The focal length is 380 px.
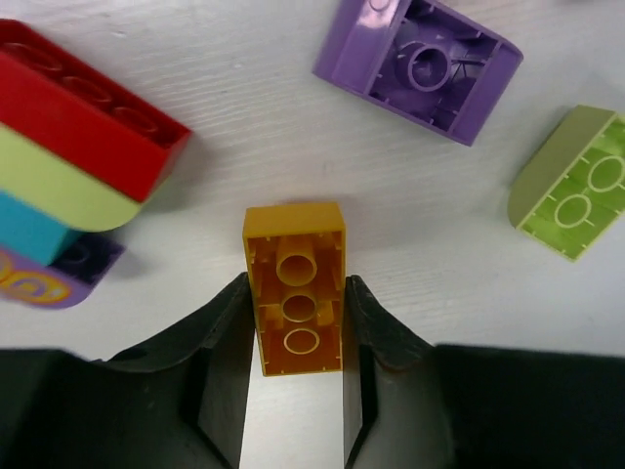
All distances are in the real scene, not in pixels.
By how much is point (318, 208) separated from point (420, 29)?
0.065m

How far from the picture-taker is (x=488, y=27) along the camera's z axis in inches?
5.04

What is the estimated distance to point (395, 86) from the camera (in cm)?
12.1

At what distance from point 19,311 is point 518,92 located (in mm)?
226

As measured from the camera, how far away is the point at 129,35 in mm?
124

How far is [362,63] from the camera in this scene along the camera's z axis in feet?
0.370

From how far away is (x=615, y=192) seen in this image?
0.137 metres

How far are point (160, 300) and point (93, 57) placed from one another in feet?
0.324

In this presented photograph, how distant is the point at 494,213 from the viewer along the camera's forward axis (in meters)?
0.160

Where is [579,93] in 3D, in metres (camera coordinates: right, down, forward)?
(0.100, -0.054, 0.139)

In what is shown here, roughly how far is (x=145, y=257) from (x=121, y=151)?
0.062 metres

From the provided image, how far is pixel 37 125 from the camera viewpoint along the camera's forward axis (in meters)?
0.105

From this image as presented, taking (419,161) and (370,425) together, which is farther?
(419,161)

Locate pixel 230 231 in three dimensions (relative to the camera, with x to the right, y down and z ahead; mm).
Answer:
(-32, -4, 157)

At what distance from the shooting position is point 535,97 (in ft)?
0.456

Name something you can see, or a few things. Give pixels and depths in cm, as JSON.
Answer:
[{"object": "orange brick", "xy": [293, 244], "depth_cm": 12.5}]

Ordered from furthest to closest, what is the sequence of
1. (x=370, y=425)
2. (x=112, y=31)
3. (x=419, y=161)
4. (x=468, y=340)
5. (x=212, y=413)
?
1. (x=468, y=340)
2. (x=419, y=161)
3. (x=112, y=31)
4. (x=212, y=413)
5. (x=370, y=425)

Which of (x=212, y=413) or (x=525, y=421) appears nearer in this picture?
(x=525, y=421)
